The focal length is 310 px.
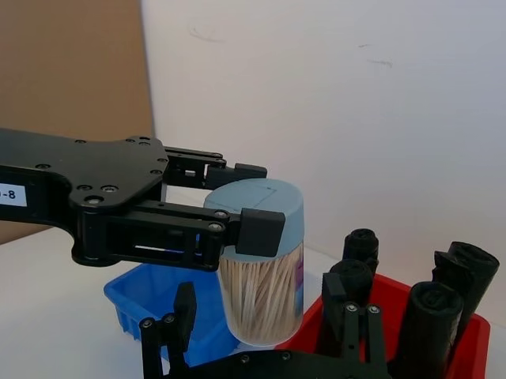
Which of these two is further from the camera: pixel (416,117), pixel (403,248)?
Pixel (403,248) is more distant.
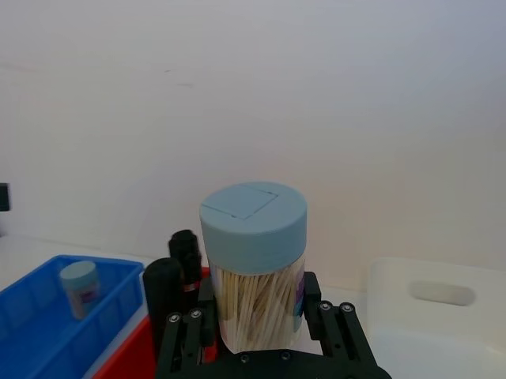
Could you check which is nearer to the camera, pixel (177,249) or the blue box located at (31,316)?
pixel (177,249)
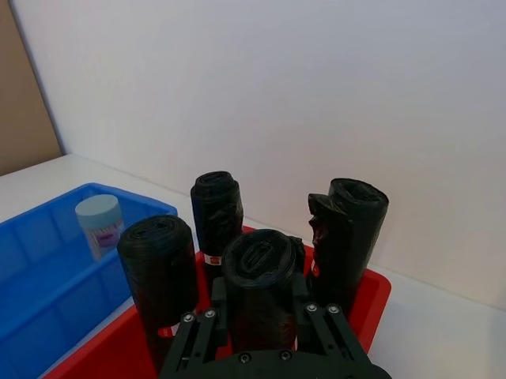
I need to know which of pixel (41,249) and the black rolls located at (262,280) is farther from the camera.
Farther: pixel (41,249)
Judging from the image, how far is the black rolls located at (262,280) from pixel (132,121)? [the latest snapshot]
approx 19.6 inches
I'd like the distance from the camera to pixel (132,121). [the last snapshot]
About 22.0 inches.
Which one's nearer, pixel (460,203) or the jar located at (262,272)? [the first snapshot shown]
the jar located at (262,272)
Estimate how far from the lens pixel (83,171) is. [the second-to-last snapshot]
It's about 25.0 inches away.
